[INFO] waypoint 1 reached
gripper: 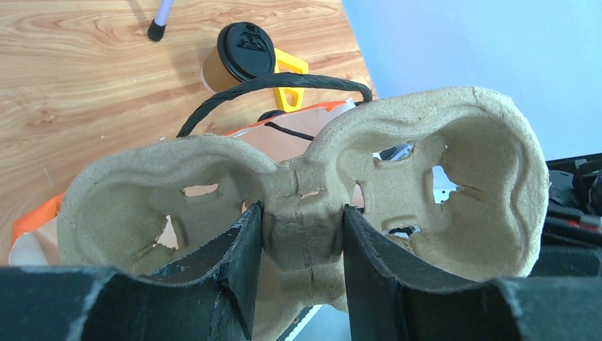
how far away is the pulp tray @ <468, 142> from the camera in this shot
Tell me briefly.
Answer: I'd estimate 0.142 m.
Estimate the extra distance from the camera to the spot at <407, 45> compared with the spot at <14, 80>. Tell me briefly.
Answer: I'd say 0.455 m.
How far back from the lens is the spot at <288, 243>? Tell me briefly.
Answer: Estimated at 0.133 m.
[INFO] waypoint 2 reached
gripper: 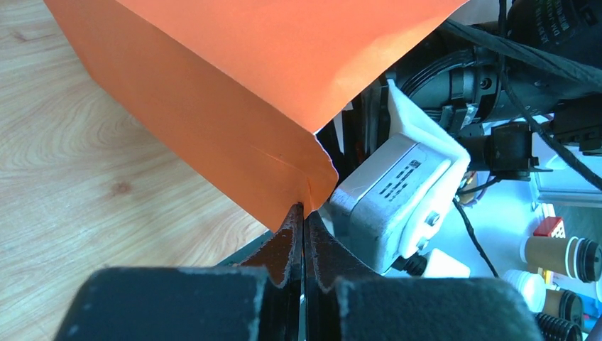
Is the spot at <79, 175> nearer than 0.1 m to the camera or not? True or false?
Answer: false
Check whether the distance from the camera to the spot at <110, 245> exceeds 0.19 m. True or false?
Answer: true
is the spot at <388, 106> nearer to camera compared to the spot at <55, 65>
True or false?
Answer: true
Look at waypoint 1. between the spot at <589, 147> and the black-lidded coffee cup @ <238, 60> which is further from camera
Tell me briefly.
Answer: Farther: the spot at <589, 147>
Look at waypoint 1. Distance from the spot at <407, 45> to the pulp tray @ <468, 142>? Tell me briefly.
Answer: 0.730 m or so.
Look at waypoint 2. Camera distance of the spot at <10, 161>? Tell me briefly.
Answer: Roughly 0.241 m from the viewpoint.
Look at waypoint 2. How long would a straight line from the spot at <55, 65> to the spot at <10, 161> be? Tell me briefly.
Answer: roughly 0.086 m
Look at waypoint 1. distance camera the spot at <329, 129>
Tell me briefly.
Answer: About 0.126 m.
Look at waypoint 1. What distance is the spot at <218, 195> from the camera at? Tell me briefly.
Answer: Roughly 0.150 m.
